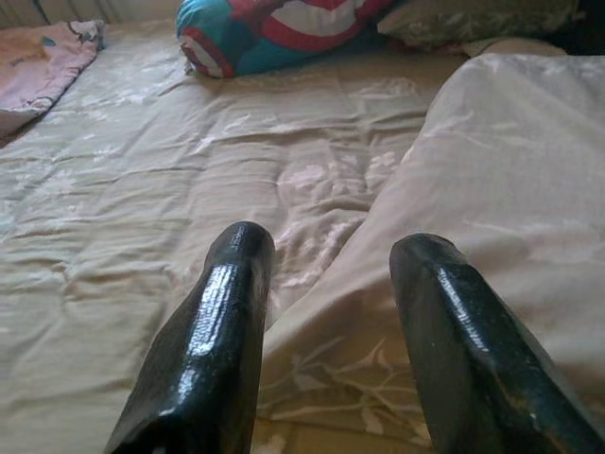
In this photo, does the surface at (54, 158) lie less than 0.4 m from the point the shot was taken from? no
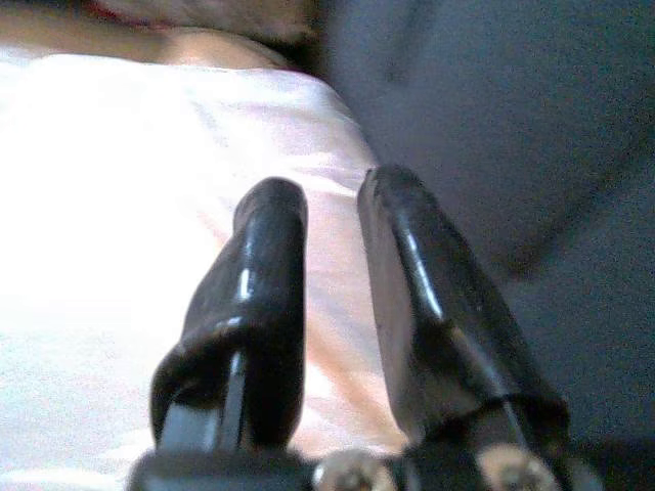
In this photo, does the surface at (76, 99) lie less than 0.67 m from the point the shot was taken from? yes
